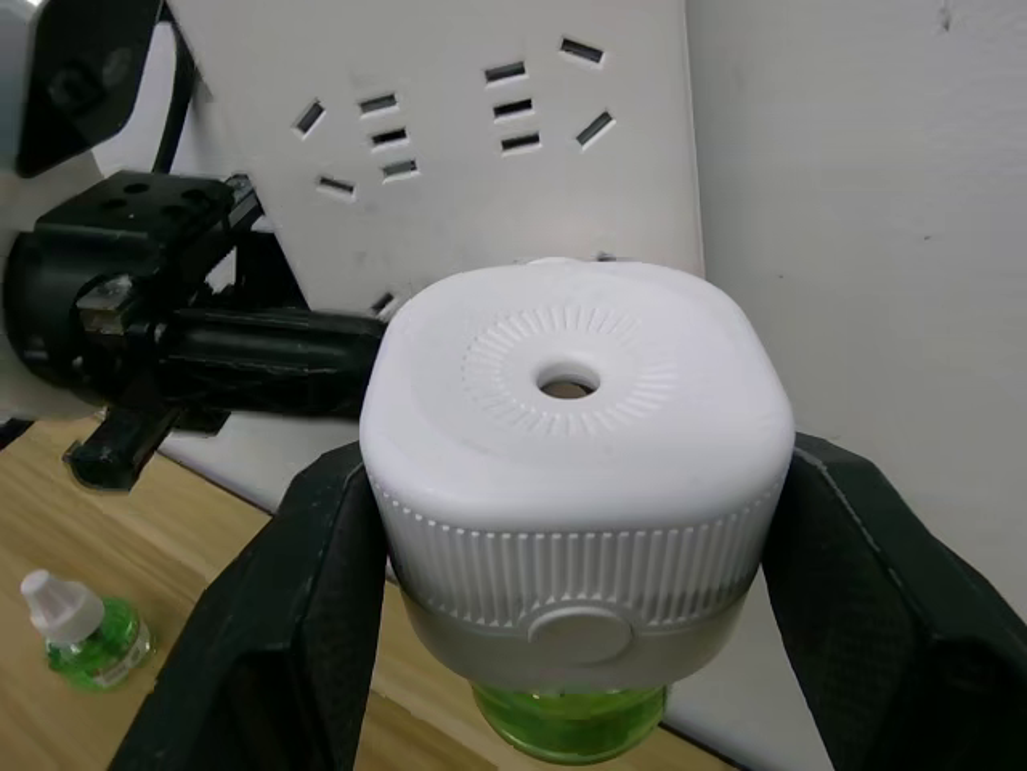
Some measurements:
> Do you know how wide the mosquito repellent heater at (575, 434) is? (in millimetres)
51mm
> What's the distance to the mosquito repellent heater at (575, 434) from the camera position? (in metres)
0.076m
